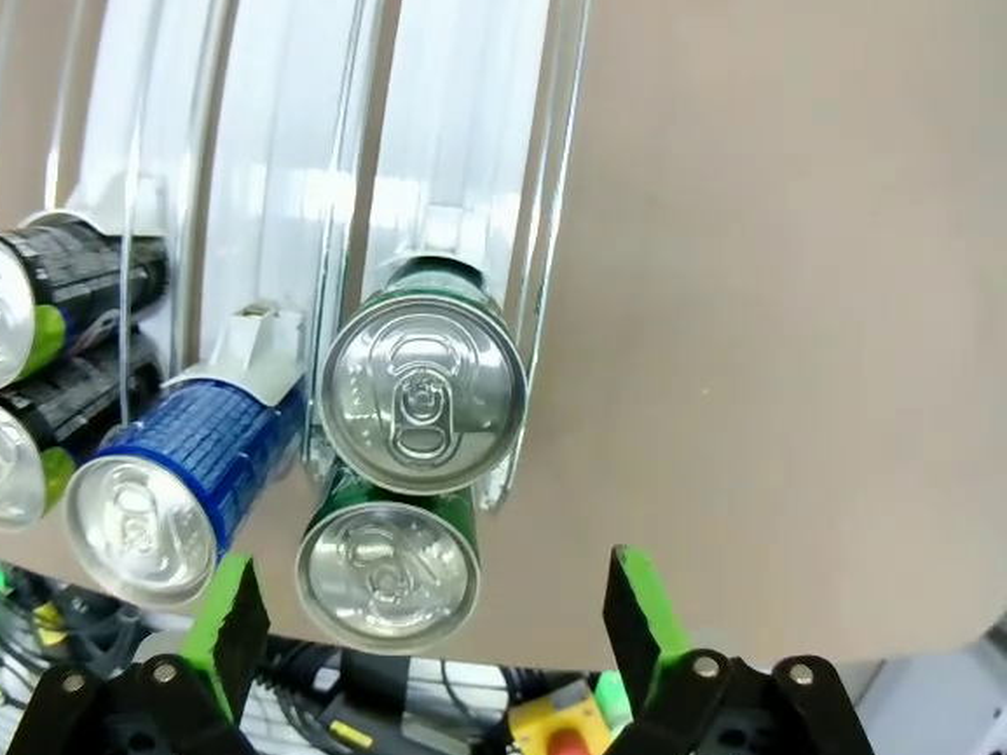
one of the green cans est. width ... 5.1 cm.
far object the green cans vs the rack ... The rack.
